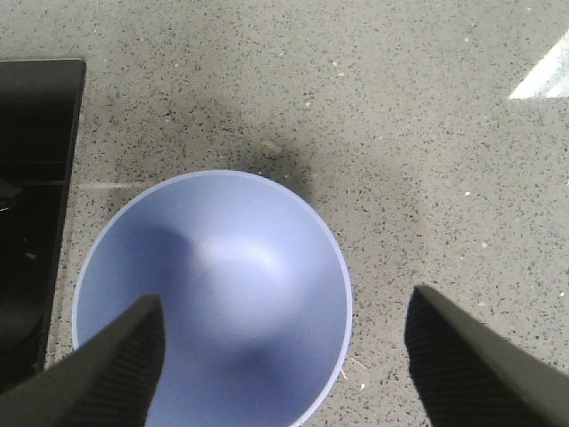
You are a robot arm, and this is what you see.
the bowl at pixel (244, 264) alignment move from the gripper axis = 2.9 cm to the left, 7.3 cm down
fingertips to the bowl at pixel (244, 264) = 18.5 cm
